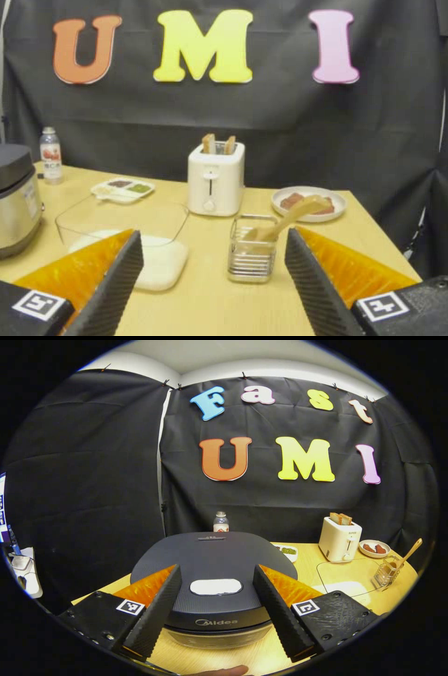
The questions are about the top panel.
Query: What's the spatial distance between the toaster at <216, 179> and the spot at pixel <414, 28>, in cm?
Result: 94.5cm
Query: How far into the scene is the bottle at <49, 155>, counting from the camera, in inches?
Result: 29.0in
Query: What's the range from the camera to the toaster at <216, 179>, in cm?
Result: 65.2cm
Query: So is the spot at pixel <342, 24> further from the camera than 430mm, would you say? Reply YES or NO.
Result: YES
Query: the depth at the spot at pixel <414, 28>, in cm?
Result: 76.5cm
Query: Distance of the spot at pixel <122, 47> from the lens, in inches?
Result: 35.5in
